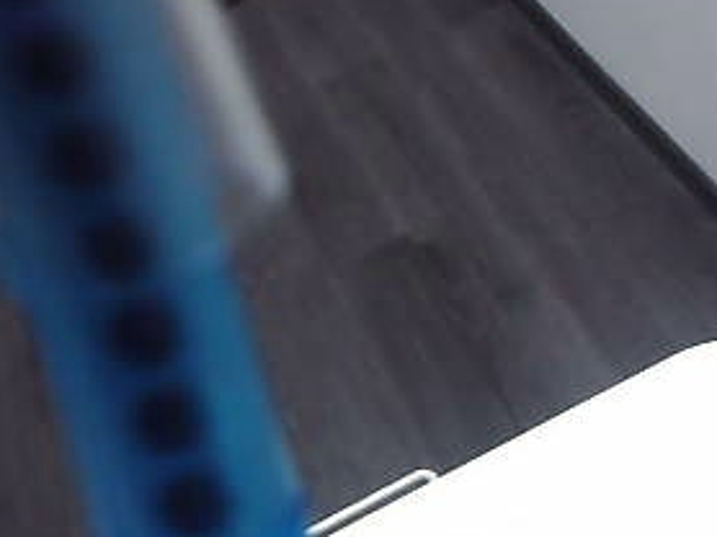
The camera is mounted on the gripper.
**Quick one: depth of the point at x=429, y=127, in m? Number only.**
1.96

**how far between the point at x=303, y=135 and the point at x=517, y=370
Answer in m. Number only.**
0.74

**How far is the point at x=684, y=16 from me, looking through this camera, in m? Number only.**
1.47

**Determine whether the point at x=524, y=189 is located at a distance greater than 0.7 metres from the camera.**
Yes

